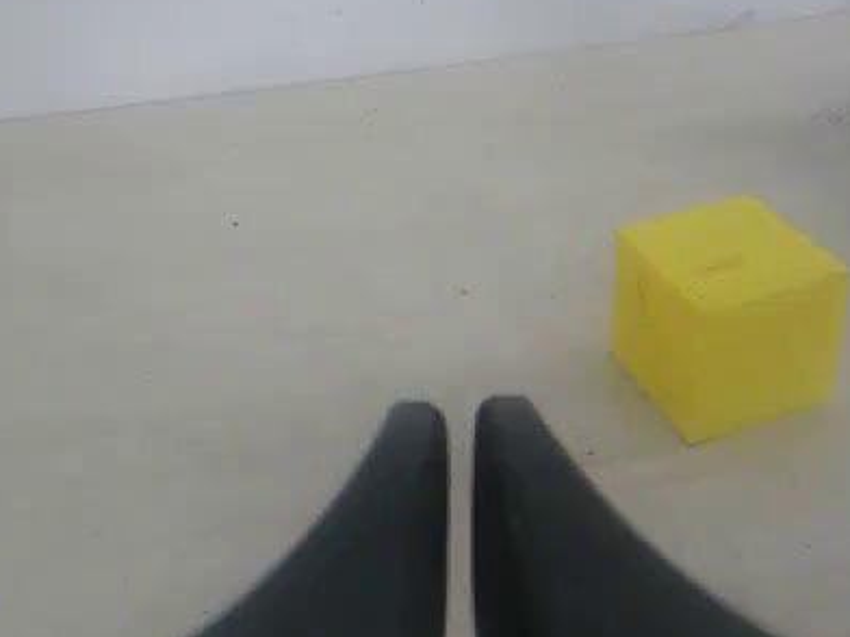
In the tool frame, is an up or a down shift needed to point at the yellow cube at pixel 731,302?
You'd move down.

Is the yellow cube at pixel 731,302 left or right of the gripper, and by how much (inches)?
From here, 4.0 inches right.

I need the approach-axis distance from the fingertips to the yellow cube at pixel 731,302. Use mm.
About 225 millimetres.

